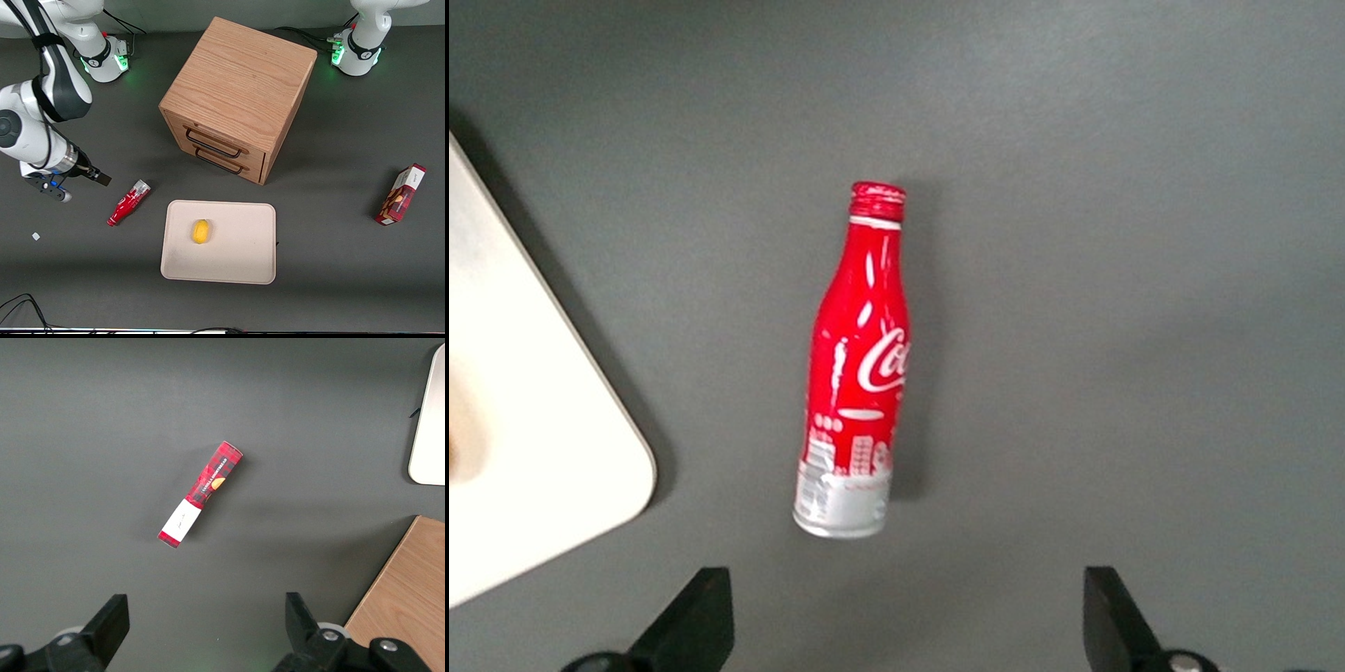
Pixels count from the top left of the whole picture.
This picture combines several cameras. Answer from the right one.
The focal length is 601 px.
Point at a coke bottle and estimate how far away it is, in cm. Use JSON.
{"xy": [856, 381], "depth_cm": 30.1}
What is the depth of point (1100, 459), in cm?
36.3
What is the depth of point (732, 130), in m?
0.325
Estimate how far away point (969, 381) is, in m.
0.354
